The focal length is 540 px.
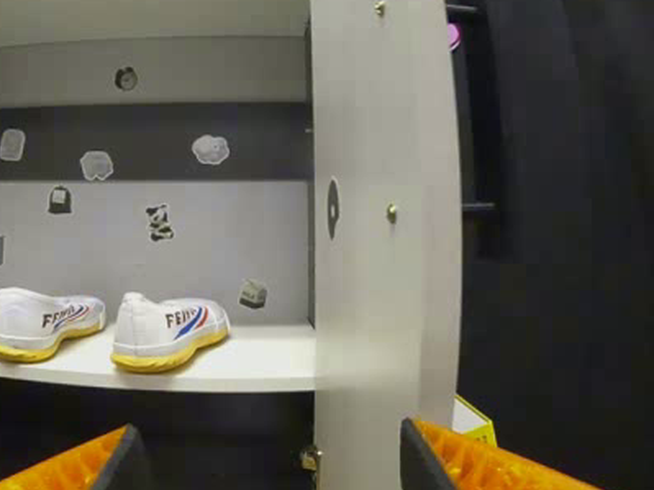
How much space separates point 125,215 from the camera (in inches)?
26.31

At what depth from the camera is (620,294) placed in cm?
86.8

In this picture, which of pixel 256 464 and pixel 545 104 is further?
pixel 545 104

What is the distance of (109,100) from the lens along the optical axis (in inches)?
25.60

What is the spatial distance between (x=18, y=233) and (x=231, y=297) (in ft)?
1.056

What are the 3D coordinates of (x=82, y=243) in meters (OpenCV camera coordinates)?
(-0.333, 0.004, 0.662)

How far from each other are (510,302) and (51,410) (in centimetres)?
78.8

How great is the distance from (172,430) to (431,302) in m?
0.686

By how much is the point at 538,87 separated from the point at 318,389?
0.790m

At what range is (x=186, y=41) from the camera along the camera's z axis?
658mm

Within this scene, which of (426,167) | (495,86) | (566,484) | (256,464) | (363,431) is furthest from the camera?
(495,86)

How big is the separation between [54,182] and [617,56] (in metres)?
1.007

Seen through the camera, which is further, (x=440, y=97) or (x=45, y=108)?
(x=45, y=108)

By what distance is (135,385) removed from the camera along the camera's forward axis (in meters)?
0.422

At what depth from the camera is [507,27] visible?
903 millimetres

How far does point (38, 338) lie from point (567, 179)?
34.83 inches

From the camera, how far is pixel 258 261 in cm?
69.6

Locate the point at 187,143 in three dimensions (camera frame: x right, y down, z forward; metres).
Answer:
(-0.187, -0.154, 0.673)

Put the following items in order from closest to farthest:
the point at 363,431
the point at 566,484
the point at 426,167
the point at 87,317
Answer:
the point at 566,484 < the point at 426,167 < the point at 363,431 < the point at 87,317

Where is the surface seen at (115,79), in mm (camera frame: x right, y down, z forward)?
(-292, -258, 648)

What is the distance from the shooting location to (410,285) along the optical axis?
176 mm

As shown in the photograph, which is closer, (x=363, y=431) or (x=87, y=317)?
(x=363, y=431)

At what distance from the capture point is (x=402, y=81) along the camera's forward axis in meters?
0.174
